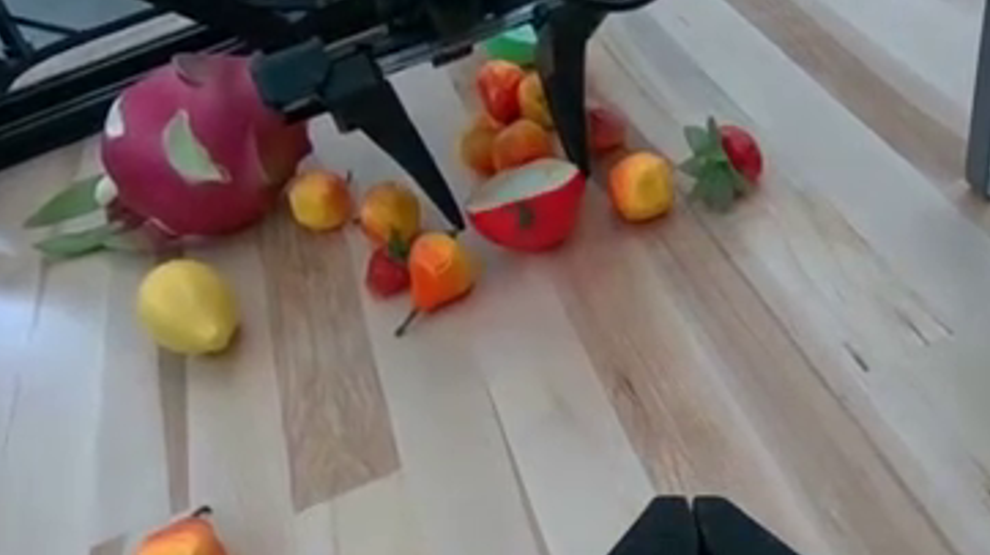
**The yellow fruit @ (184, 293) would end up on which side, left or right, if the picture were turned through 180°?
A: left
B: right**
B

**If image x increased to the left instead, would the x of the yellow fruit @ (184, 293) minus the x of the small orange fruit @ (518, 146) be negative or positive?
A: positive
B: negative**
A

